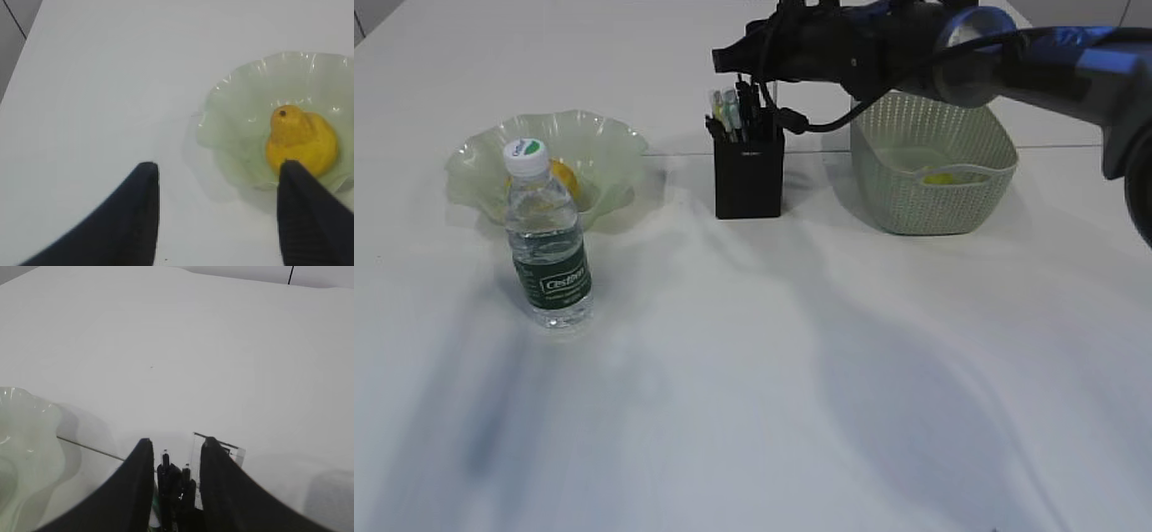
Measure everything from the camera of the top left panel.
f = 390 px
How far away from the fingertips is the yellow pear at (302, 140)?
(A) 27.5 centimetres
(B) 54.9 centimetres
A
